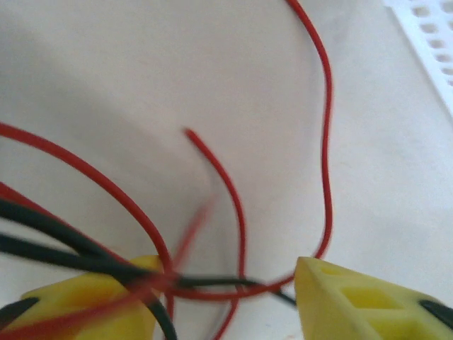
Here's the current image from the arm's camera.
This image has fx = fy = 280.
Camera view: the white perforated plastic basket at <425, 20> left or right of the gripper?
Answer: right
If the end effector travels 15 cm straight along where it's pointed, does it stop short of the white perforated plastic basket at <425, 20>? Return a boolean.
Answer: false
Along the gripper's own up/down axis, how far is the white perforated plastic basket at <425, 20> from the gripper's pointing line (centimeters)?
Answer: up 7.7 cm
